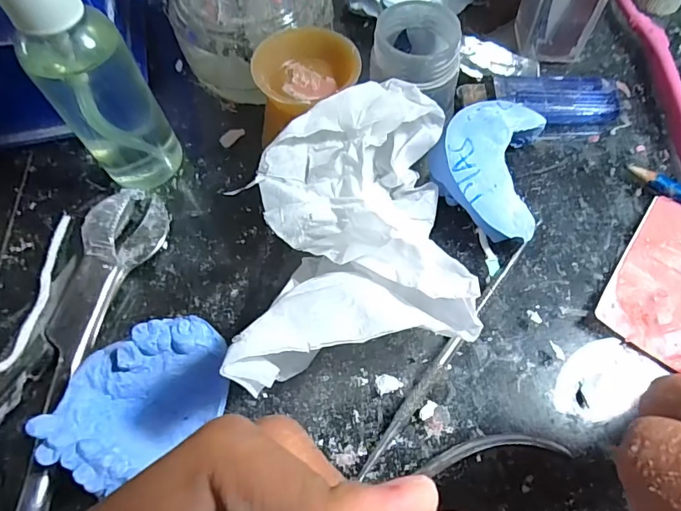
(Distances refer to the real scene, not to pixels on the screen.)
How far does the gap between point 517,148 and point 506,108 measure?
25 mm

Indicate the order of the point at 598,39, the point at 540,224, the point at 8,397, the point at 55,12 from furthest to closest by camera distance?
1. the point at 598,39
2. the point at 540,224
3. the point at 8,397
4. the point at 55,12

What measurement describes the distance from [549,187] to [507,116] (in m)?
0.041

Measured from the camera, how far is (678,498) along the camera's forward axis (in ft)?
0.261

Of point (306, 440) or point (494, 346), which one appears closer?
point (306, 440)

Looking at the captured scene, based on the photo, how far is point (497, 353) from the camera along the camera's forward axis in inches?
7.32

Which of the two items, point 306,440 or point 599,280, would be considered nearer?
point 306,440

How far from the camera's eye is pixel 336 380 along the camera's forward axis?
0.185 metres

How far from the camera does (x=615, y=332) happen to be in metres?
0.183

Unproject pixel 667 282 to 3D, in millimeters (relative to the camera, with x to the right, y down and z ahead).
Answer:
(141, 12, 192)

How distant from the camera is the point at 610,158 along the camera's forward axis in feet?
0.734

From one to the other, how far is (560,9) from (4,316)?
287 mm

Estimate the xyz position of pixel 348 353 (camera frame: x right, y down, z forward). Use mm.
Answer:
(4, 39, 190)

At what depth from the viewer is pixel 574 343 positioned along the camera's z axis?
0.606 ft

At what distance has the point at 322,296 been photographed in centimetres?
15.8

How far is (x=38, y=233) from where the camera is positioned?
0.222m

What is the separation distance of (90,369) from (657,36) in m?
0.312

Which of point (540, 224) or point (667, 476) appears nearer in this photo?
point (667, 476)

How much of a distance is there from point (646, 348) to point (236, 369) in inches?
6.23

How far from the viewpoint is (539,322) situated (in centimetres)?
18.9

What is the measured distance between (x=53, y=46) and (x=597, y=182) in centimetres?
23.3

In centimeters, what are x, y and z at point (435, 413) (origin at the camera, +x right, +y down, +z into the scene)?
(3.6, 6.0, 17.7)

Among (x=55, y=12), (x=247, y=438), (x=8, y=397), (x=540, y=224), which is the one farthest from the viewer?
(x=540, y=224)
